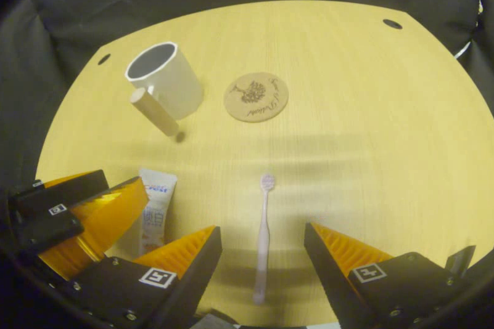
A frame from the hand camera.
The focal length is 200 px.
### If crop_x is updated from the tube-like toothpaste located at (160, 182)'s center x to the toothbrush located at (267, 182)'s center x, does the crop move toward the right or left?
right

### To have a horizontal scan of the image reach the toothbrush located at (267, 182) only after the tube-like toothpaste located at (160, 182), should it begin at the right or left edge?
left

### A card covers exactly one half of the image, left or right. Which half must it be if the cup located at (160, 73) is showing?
right

